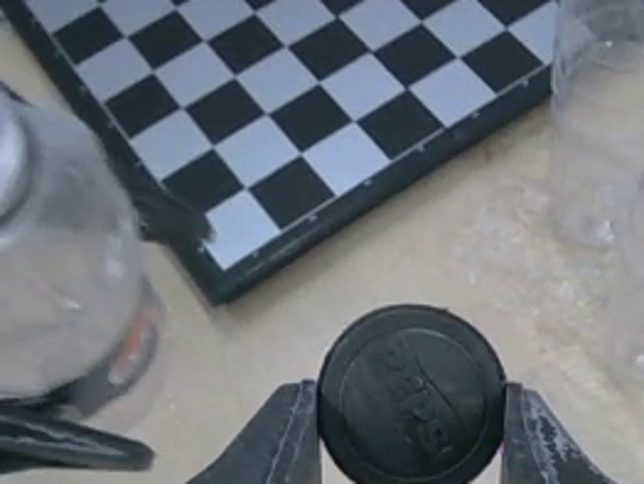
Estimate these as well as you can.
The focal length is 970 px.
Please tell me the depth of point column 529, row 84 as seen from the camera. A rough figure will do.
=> Roughly 21 inches.
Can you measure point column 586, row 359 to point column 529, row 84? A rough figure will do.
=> Best guess: 6 inches.
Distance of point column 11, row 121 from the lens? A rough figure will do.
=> The depth is 6 inches.
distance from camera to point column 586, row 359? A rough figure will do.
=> About 18 inches.
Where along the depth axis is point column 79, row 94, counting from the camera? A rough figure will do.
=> 23 inches.
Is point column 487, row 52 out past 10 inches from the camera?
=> Yes.
